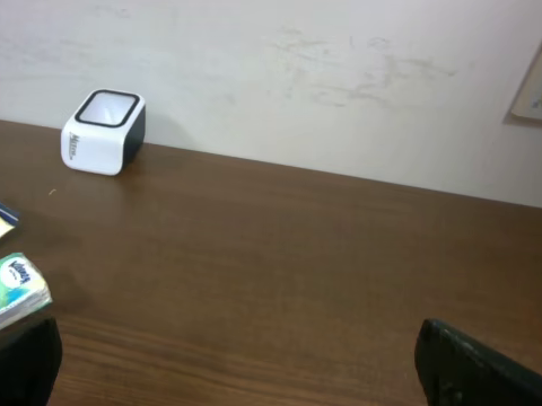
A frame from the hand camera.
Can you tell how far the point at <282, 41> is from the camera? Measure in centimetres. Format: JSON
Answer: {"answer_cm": 53.1}
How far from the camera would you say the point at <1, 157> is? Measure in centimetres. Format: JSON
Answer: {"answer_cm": 49.2}
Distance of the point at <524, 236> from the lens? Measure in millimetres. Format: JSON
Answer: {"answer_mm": 547}
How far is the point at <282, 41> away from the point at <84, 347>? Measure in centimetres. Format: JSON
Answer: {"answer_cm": 46.3}
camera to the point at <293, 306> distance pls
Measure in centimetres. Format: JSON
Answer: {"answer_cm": 34.4}
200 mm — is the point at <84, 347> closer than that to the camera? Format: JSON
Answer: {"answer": false}
